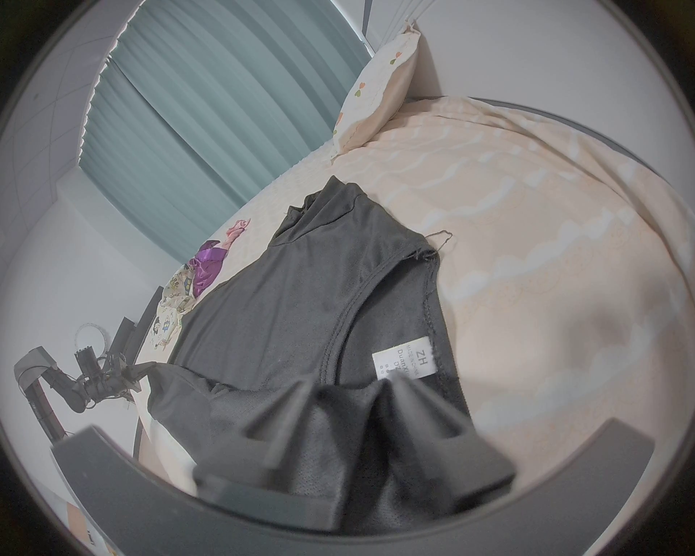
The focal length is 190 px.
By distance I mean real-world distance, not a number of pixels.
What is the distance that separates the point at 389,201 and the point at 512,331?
0.593 feet

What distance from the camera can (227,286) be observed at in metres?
0.329

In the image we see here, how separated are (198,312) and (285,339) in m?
0.352

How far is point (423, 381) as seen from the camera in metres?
0.083

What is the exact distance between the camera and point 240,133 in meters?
1.125

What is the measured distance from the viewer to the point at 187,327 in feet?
1.151

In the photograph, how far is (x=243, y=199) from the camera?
155.5cm

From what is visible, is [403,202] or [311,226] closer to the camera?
[403,202]

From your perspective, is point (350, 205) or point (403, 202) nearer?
point (403, 202)

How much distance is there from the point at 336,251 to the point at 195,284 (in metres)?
0.538

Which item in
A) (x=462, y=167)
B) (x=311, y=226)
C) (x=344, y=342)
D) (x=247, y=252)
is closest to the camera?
(x=344, y=342)

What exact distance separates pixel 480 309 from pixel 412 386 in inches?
2.49

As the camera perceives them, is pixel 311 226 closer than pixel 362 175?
Yes

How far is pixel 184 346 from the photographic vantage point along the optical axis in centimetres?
30.8

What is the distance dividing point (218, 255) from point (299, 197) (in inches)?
12.79

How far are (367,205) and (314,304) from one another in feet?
0.410

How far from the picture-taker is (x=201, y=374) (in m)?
0.206

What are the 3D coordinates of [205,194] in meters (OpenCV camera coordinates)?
(-1.368, -0.806, 1.463)

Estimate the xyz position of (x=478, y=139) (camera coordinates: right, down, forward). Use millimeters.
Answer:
(192, -201, 199)

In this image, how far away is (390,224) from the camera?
6.38 inches

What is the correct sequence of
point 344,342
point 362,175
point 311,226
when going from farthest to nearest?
point 362,175 → point 311,226 → point 344,342

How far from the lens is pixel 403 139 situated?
0.331 metres

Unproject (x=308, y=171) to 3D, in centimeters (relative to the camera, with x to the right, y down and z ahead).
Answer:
(-12.9, -36.9, 58.8)
